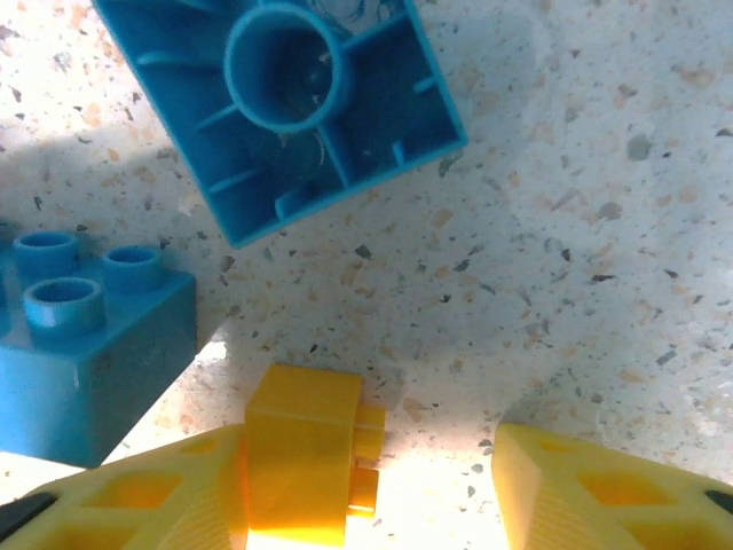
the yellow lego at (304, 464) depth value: 80 millimetres.
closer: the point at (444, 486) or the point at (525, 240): The point at (525, 240).
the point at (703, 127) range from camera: 66 millimetres.
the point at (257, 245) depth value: 82 millimetres.
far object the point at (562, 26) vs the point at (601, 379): The point at (601, 379).
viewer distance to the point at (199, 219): 82 millimetres.
